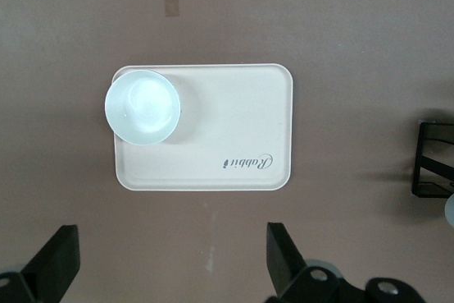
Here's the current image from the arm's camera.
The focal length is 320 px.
Q1. Estimate depth: the cream rectangular tray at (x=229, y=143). (in centimetres) Roughly is fine.
A1. about 55 cm

